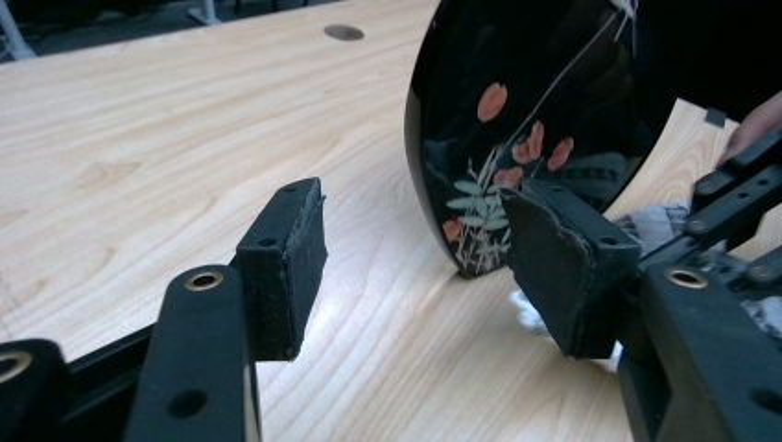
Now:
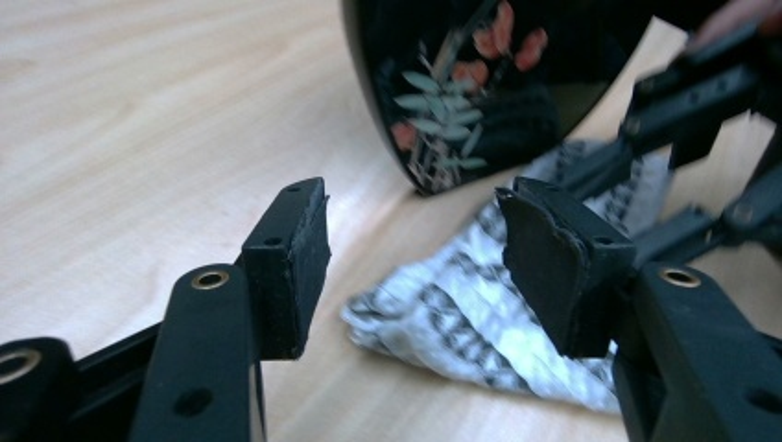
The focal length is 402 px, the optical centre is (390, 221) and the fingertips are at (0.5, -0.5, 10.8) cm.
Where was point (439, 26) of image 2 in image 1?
[485, 146]
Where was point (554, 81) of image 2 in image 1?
[579, 177]
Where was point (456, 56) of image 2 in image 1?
[497, 166]
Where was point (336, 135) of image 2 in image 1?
[387, 222]
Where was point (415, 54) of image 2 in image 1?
[465, 168]
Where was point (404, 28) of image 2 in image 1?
[458, 151]
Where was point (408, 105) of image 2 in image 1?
[456, 206]
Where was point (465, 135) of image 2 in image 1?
[505, 225]
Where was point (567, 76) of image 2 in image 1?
[589, 172]
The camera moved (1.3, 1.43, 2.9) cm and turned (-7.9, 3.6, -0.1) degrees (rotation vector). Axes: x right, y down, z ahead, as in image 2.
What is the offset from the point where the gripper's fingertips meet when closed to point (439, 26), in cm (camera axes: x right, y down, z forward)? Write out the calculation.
Match in image 1: (485, 146)
Lens distortion: small
With the camera's turn undone = (485, 146) rotated by (7.9, -3.6, 0.1) degrees = (462, 88)
Disparity in y = 88 - 26 = 62 px
Pixels from centre = 88 - 221 = -133 px
Depth = (focal length × move down - pixels from centre × move ahead) / disparity = (402 × 1.43 - (-133) × 2.9) / 62 = (574.86 - (-385.7)) / 62 = 960.56 / 62 = 15.5 cm
Right of the camera = (x - centre x) × depth / focal length = (439 - 390) × 15.5 / 402 = 1.9 cm
Down from the camera = (y - centre y) × depth / focal length = (26 - 221) × 15.5 / 402 = -7.5 cm
From the fingertips = (right, down, depth) - fingertips = (1.9, -7.5, 15.5) - (0.5, -0.5, 10.8) = (1.4, -7.0, 4.7) cm
Between the fingers? no
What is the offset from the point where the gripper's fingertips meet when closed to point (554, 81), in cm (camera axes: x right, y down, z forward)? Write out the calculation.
Match in image 1: (579, 177)
Lens distortion: small
With the camera's turn undone = (579, 177) rotated by (7.9, -3.6, 0.1) degrees = (553, 122)
Disparity in y = 122 - 81 = 41 px
Pixels from centre = 122 - 221 = -99 px
Depth = (focal length × move down - pixels from centre × move ahead) / disparity = (402 × 1.43 - (-99) × 2.9) / 41 = (574.86 - (-287.1)) / 41 = 861.96 / 41 = 21.0 cm
Right of the camera = (x - centre x) × depth / focal length = (554 - 390) × 21.0 / 402 = 8.6 cm
Down from the camera = (y - centre y) × depth / focal length = (81 - 221) × 21.0 / 402 = -7.3 cm
From the fingertips = (right, down, depth) - fingertips = (8.6, -7.3, 21.0) - (0.5, -0.5, 10.8) = (8.1, -6.8, 10.2) cm
Between the fingers? no
